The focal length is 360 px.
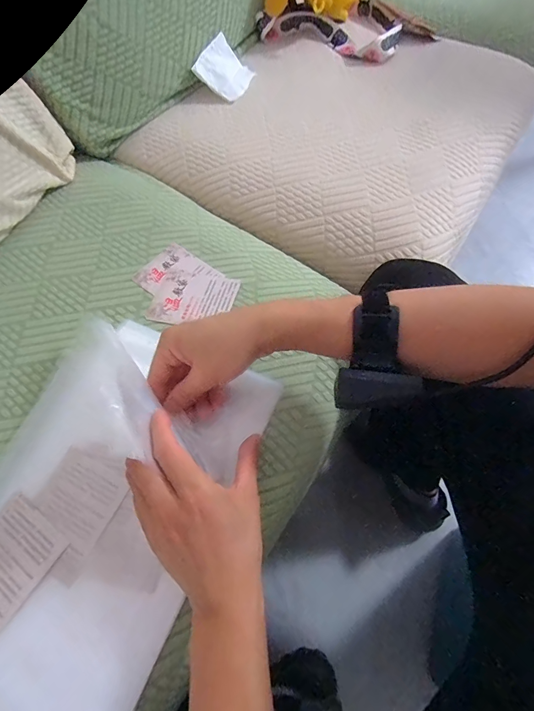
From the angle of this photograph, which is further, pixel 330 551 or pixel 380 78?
pixel 330 551

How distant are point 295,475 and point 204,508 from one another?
0.428ft

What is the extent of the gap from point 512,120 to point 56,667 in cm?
92.7

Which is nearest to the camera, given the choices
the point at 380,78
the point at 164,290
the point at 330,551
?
the point at 164,290

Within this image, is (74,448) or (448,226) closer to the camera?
(74,448)

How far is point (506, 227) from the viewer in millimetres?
1026

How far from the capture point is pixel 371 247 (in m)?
0.474

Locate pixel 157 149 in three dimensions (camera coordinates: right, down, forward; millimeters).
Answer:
(-175, -331, 575)

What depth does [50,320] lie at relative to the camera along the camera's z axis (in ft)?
1.442

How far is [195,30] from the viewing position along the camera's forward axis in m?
0.578

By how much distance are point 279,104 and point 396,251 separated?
1.136 feet

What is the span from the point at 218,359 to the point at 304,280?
0.673 ft

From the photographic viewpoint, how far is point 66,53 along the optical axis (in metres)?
0.491

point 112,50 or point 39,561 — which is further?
point 112,50

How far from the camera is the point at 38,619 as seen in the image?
300 mm

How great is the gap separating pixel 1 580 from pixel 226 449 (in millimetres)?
222

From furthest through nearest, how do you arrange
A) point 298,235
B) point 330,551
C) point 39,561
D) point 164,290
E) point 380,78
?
1. point 330,551
2. point 380,78
3. point 298,235
4. point 164,290
5. point 39,561

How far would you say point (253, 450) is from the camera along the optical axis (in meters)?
0.334

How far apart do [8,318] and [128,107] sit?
14.66 inches

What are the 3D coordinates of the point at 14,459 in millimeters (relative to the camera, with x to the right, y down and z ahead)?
(-255, 105, 362)

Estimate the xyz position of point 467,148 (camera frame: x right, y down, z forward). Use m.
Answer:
(0.300, -0.308, 0.536)

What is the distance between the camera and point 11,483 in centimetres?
35.3

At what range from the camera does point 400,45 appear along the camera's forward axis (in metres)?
0.657
